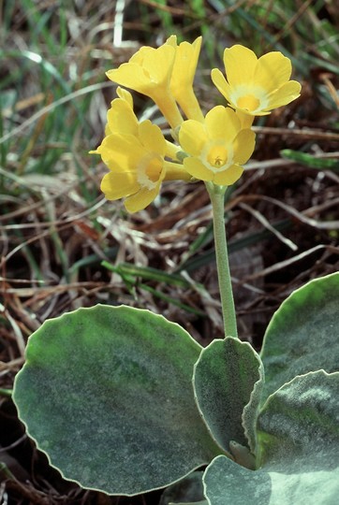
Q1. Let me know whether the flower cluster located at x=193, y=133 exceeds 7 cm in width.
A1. No

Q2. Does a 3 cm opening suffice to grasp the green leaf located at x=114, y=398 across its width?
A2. No

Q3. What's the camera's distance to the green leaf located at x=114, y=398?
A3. The picture puts the green leaf located at x=114, y=398 at a depth of 26.7 cm.

